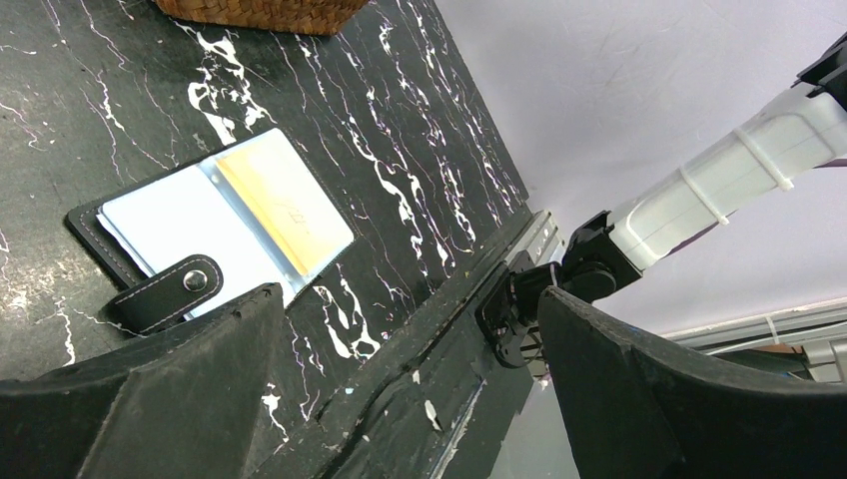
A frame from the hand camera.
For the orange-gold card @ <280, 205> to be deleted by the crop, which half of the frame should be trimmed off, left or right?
left
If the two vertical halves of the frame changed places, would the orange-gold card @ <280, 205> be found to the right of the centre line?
yes
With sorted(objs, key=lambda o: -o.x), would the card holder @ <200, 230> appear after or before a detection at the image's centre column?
after
